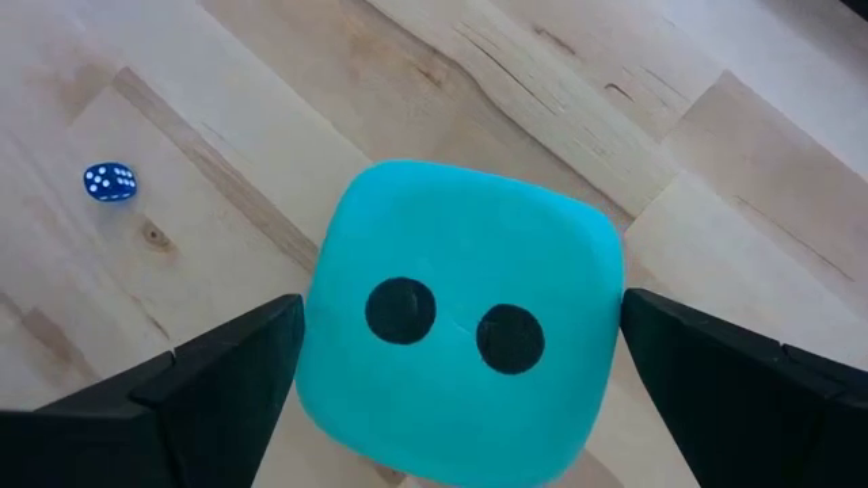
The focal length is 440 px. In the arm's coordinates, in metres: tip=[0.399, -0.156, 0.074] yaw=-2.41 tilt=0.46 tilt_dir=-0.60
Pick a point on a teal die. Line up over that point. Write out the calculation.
Teal die: pixel (468, 285)
Going straight down, the gripper lands at: (474, 315)
Gap right in the picture ~ -0.002 m
Gap up in the picture ~ 0.007 m
Picture right, in the arm's axes = (cos(yaw), sin(yaw)) = (cos(-2.41), sin(-2.41)) = (-0.744, -0.668)
Picture up, in the arm's axes = (-sin(yaw), cos(yaw)) = (0.668, -0.744)
Move = gap right * picture right + gap up * picture up = -0.002 * (-0.744, -0.668) + 0.007 * (0.668, -0.744) = (0.006, -0.004) m
Goal = tip + move = (0.399, -0.156) + (0.006, -0.004) = (0.405, -0.160) m
Length of the move = sqrt(0.006**2 + (-0.004)**2) = 0.007 m
Lined up already (within 0.02 m)? 0.007 < 0.02, so yes
